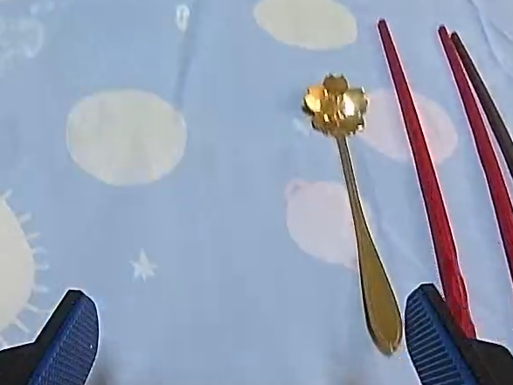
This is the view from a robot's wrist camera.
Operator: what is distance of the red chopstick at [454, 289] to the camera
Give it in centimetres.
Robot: The camera is 17.9 cm from the red chopstick at [454, 289].
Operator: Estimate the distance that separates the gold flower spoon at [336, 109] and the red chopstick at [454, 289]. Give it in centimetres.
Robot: 8.8 cm or so.
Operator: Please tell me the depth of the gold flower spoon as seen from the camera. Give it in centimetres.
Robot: Roughly 22.4 cm.
